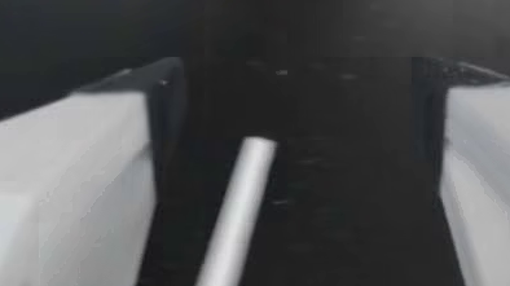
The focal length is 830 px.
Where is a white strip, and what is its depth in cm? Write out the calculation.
Location: (233, 223)
Edges: (213, 229), (250, 240)
Span in the image = √((250 - 213)² + (240 - 229)²) = 39 px
True span ≈ 1.5 cm
Depth = focal length × true span / span in the image = 830 × 1.5 / 39 = 31.9 cm
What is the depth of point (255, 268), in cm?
32.0
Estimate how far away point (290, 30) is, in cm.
41.8
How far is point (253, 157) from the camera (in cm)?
35.7
